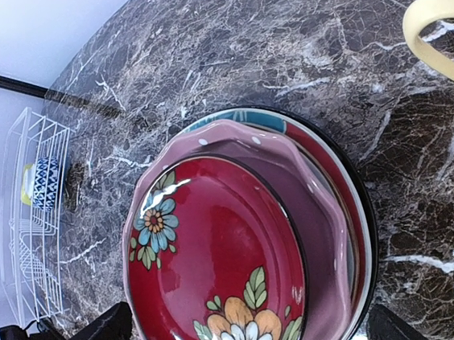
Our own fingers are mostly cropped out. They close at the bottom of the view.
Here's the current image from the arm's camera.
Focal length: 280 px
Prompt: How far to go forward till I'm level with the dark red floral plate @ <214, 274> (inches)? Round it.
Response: 3

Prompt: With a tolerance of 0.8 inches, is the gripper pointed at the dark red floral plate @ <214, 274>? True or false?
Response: false

